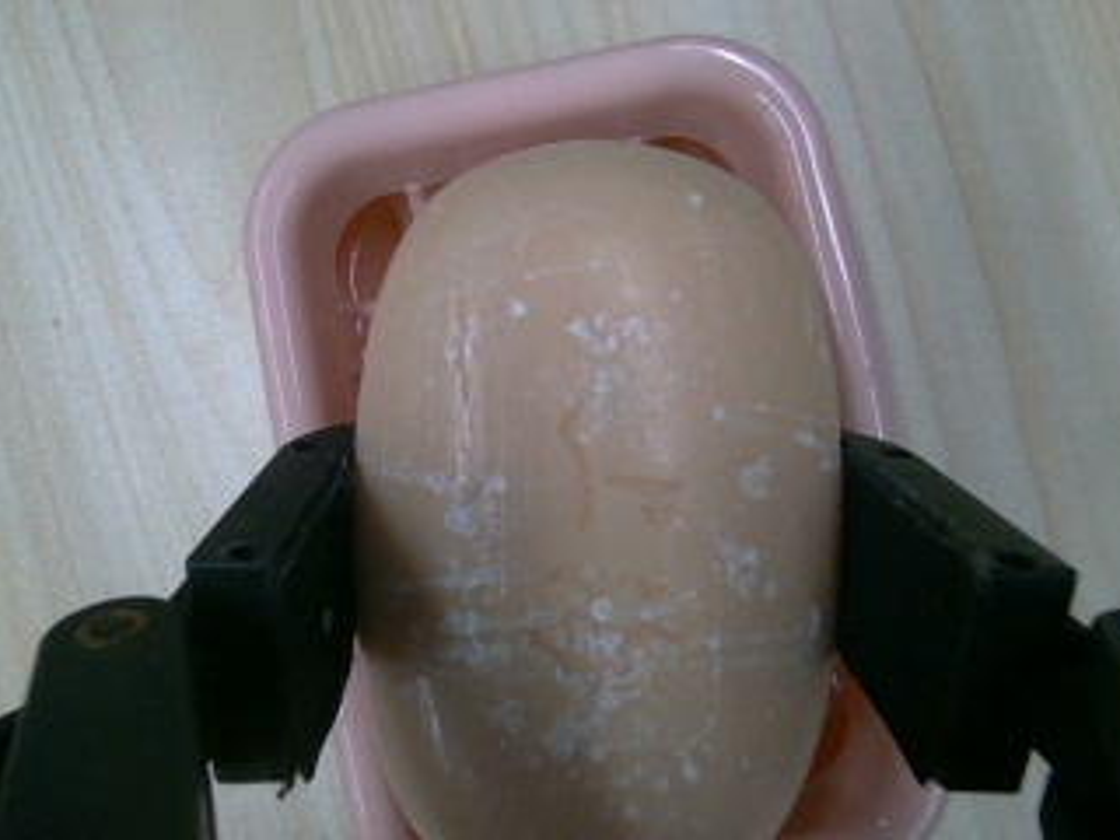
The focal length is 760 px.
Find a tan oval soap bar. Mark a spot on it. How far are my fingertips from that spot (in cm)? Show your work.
Where the fingertips would meet: at (573, 463), depth ≈ 11.2 cm
Tan oval soap bar: at (600, 442), depth ≈ 7.3 cm
Forward = object depth - fingertip depth = 7.3 - 11.2 = -3.9 cm
Right of the fingertips ≈ 0.0 cm
Down from the fingertips ≈ -0.4 cm
Total distance = sqrt(forward^2 + right^2 + down^2) = sqrt((-3.9)^2 + 0.0^2 + (-0.4)^2) = 3.9 cm
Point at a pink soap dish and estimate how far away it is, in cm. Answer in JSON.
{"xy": [687, 96], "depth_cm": 10.8}
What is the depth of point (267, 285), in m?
0.108
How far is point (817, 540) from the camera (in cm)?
8.0
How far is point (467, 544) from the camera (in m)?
0.075
